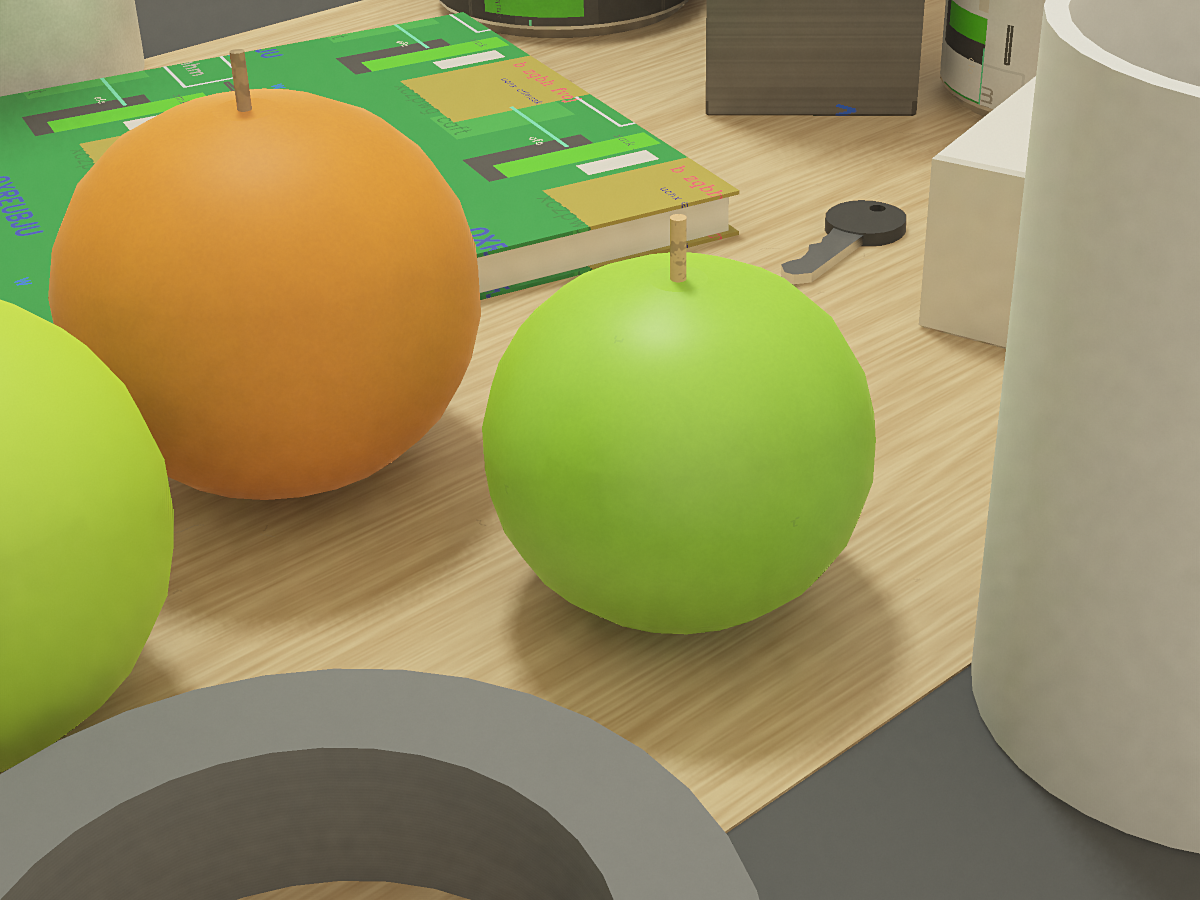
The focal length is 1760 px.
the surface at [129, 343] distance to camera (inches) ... 11.3
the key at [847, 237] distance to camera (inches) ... 16.1
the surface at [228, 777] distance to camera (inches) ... 9.0
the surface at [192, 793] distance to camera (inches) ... 8.9
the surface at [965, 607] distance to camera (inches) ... 11.5
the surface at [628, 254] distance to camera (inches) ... 16.0
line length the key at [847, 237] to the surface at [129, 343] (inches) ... 7.3
